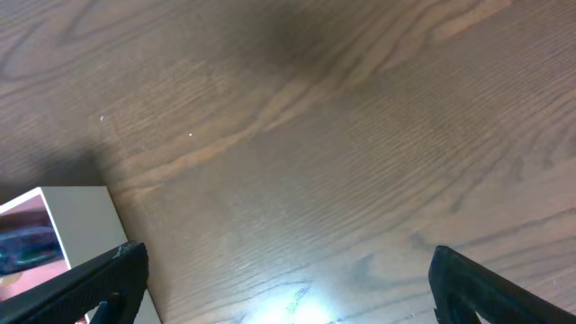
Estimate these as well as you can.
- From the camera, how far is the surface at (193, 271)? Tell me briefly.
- From where the picture was taken, the surface at (193, 271) is about 34.9 cm away.
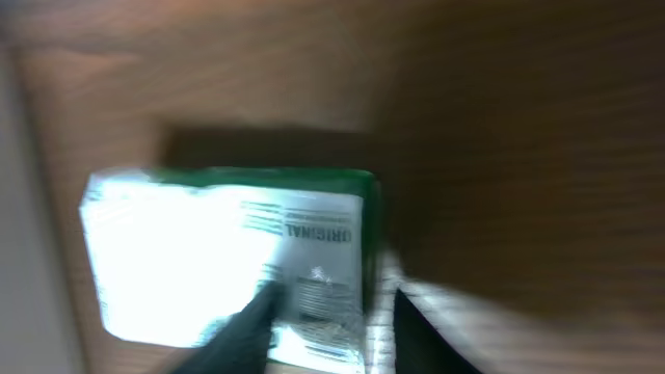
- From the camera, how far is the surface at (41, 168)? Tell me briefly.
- From where the picture was taken, the surface at (41, 168) is about 15.1 cm away.
